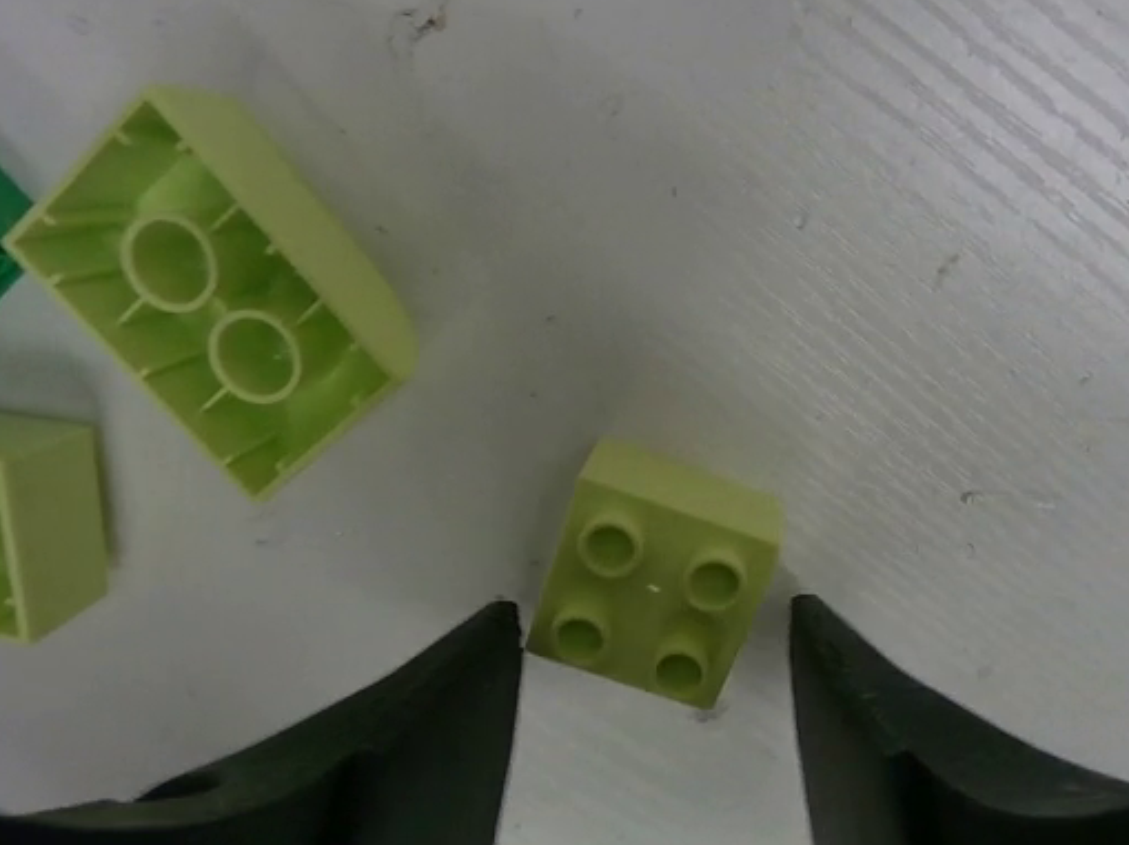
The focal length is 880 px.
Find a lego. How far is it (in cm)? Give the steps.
Location: (185, 240)
Opposite edges: (134, 374), (314, 196)
Size in pixels = √((314 - 134)² + (374 - 196)²) = 253 px
Physical size ≈ 3.5 cm
Distance = focal length · physical size / size in pixels = 880 · 3.5 / 253 = 12.2 cm
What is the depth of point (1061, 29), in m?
0.118
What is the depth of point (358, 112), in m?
0.127
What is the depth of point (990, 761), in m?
0.078
